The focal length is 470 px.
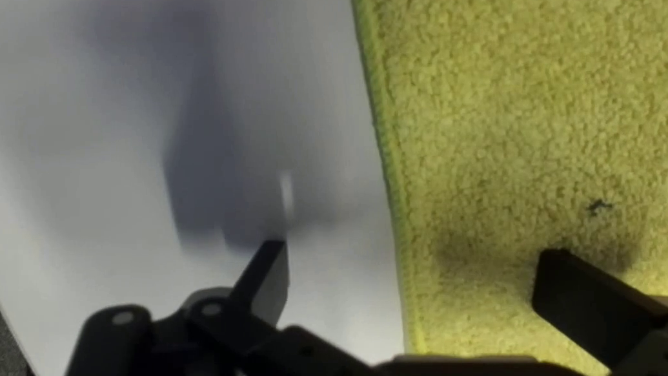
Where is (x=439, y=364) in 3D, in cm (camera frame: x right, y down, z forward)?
(2.1, 3.5, 9.6)

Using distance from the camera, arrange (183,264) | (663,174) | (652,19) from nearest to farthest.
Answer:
1. (652,19)
2. (663,174)
3. (183,264)

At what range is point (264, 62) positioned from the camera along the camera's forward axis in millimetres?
126

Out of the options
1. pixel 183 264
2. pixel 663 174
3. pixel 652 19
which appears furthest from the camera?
pixel 183 264

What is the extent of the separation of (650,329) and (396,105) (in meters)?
0.080

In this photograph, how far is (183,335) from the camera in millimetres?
110

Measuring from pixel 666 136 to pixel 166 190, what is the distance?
0.471 feet

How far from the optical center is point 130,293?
0.539 feet

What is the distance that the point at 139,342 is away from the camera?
0.097m

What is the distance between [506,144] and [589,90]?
2.4cm

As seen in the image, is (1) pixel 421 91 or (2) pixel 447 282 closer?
(1) pixel 421 91

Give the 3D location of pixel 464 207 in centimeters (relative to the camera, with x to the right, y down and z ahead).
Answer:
(3.9, 0.6, 14.4)

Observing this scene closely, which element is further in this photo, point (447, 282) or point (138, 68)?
point (447, 282)

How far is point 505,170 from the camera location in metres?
0.138

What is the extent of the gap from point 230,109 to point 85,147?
0.150 ft

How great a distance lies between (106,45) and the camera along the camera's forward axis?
12.4 centimetres

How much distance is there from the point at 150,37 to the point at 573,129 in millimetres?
116

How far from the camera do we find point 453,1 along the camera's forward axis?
0.381 feet

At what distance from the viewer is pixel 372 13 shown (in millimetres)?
119

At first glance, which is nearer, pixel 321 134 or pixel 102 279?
pixel 321 134

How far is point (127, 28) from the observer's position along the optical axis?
0.400 ft

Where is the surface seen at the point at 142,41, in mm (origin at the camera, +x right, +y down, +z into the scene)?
(-51, -39, 124)

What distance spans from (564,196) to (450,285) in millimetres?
45
